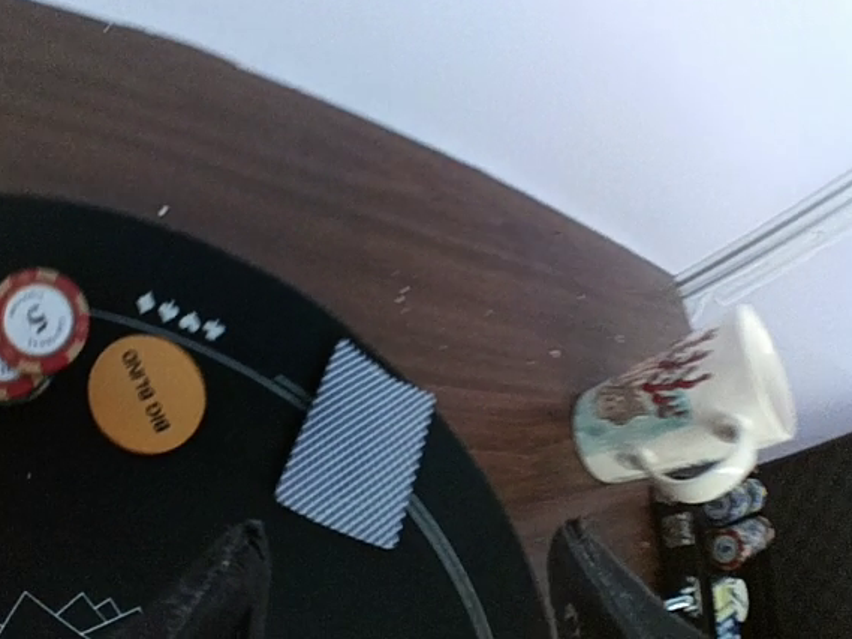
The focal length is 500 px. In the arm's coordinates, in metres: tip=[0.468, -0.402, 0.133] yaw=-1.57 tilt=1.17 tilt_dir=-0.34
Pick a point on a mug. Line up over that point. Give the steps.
Mug: pixel (709, 400)
Where the gripper would land: (233, 566)
Gap right in the image: about 0.220 m
Gap up in the image: about 0.085 m
Image right, in the arm's axes = (cos(yaw), sin(yaw)) = (cos(-1.57), sin(-1.57)) = (0.001, -1.000)
Image up, in the arm's axes = (-sin(yaw), cos(yaw)) = (1.000, 0.001)
Move = gap right * image right + gap up * image up = 0.220 * (0.001, -1.000) + 0.085 * (1.000, 0.001) = (0.085, -0.220) m
Goal = tip + move = (0.468, -0.402) + (0.085, -0.220) = (0.553, -0.622) m
Distance to move = sqrt(0.085^2 + (-0.220)^2) = 0.236 m
Lined up before the move (within 0.02 m)? 0.236 >= 0.02, so no
